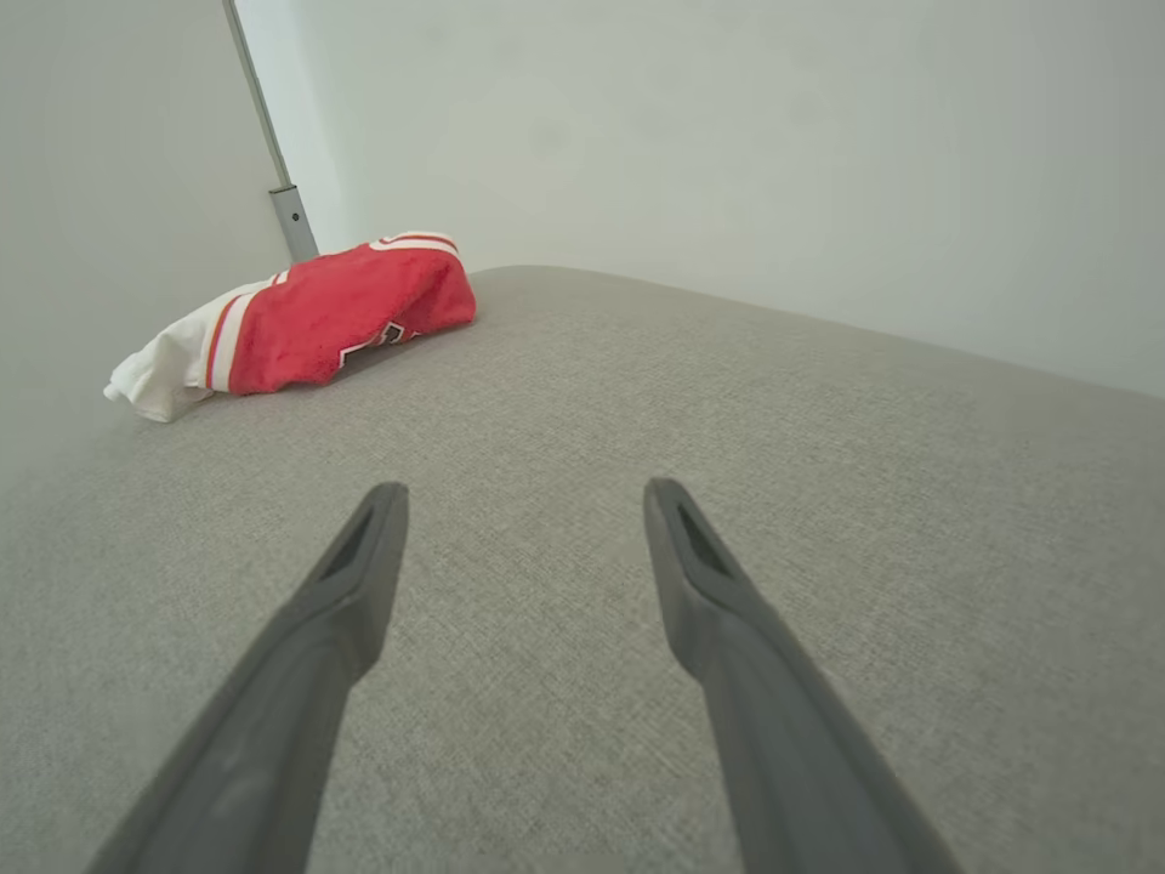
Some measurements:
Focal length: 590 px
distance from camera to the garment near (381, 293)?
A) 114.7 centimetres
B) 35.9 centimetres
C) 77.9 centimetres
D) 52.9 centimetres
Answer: B
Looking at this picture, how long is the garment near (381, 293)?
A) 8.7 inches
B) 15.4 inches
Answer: A
